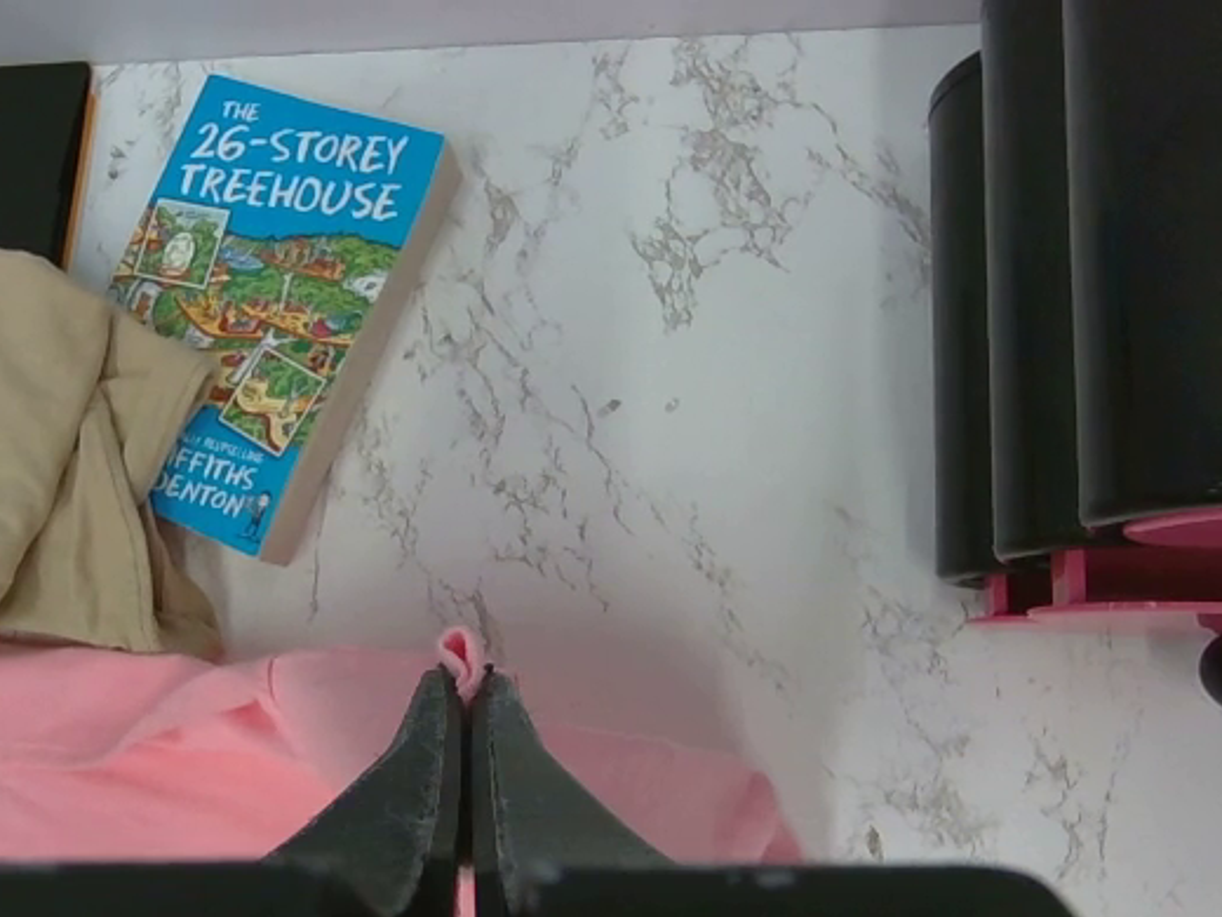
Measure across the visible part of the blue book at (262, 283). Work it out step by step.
Actual size ≈ 19.4 cm
Edge pixels: (160, 513), (339, 111)
Size in the image = sqrt((339 - 160)^2 + (513 - 111)^2) = 440 px
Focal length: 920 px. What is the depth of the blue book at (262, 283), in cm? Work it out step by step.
Depth = focal length * actual size / size in the image = 920 * 19.4 / 440 = 40.6 cm
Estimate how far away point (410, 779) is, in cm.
9.9
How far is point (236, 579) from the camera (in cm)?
41.4
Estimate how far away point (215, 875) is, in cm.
3.4
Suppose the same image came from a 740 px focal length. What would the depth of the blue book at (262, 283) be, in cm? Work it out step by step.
Depth = focal length * actual size / size in the image = 740 * 19.4 / 440 = 32.6 cm
